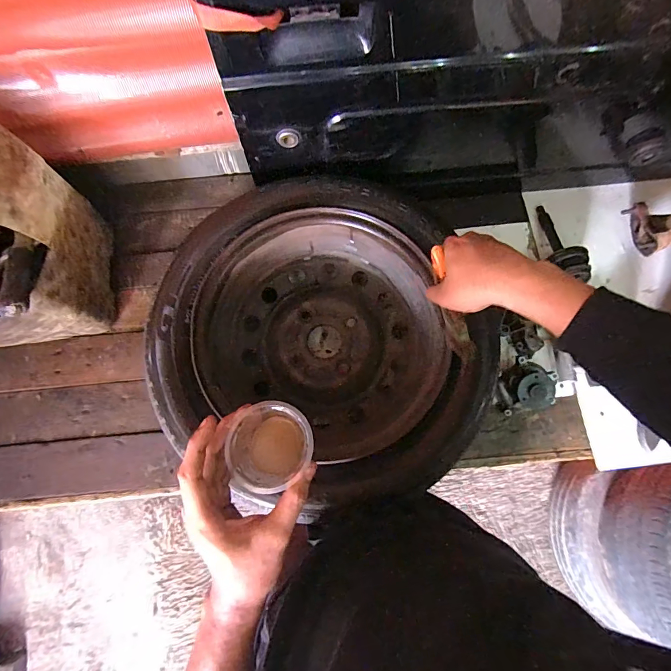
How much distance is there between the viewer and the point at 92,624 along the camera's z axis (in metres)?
1.29

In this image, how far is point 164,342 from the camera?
1.878ft

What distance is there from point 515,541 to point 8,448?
1398 mm

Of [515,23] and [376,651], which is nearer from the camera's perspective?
[376,651]

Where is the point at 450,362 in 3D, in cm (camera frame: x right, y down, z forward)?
(16.4, 3.8, 54.8)

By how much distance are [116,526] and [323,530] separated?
1.23 metres

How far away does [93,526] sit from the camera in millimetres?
1353

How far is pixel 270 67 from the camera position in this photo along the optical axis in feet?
1.55

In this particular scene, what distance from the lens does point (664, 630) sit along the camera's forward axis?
0.82m

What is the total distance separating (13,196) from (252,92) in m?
0.35

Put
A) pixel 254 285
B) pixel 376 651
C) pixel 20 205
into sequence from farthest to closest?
pixel 254 285, pixel 20 205, pixel 376 651

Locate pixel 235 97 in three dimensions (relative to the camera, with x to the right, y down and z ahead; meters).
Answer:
(-0.131, -0.313, 0.505)

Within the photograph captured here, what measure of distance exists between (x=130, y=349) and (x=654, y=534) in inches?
45.73

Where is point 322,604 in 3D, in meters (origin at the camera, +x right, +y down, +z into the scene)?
(-0.016, 0.326, 0.466)

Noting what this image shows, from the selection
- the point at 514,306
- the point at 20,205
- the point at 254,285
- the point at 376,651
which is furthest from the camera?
the point at 254,285

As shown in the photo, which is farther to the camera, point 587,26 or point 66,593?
point 66,593

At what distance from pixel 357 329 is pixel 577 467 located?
3.132 ft

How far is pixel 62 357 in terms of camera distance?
0.74m

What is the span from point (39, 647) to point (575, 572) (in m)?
1.69

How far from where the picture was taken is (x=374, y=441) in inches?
21.50

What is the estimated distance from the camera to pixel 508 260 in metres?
0.37

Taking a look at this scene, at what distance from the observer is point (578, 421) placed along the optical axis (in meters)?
0.71

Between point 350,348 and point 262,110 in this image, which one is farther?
point 350,348
